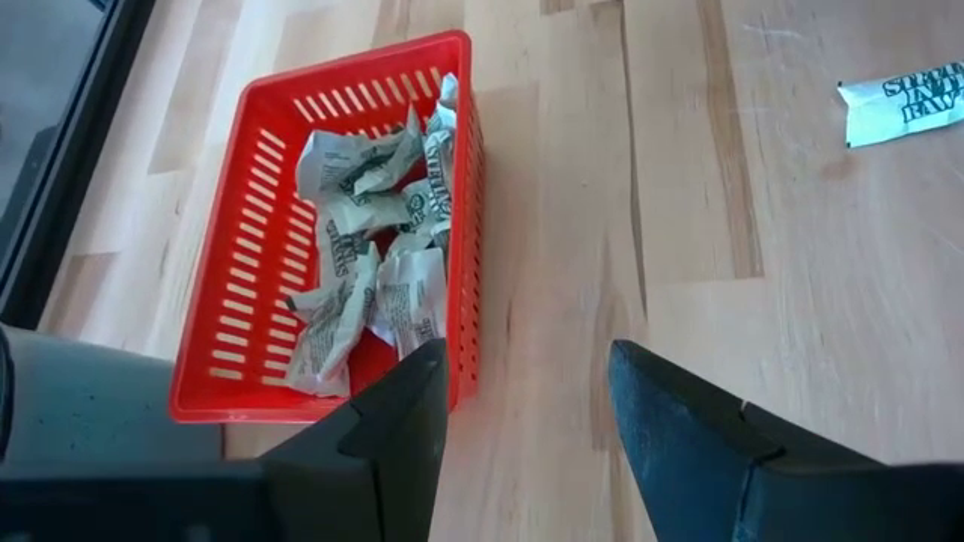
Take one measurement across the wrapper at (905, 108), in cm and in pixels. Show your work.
True size ≈ 2.0 cm
Opposite edges: (900, 77), (909, 132)
Size in pixels = √((909 − 900)² + (132 − 77)²) = 56 px
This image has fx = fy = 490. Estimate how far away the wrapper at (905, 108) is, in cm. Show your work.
Depth = focal length × true size ÷ size in pixels = 490 × 2.0 ÷ 56 = 17.5 cm
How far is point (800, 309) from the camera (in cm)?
17.5
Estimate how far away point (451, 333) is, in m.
0.15
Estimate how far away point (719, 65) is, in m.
0.22
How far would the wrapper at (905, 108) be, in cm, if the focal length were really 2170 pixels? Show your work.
Depth = focal length × true size ÷ size in pixels = 2170 × 2.0 ÷ 56 = 77.5 cm
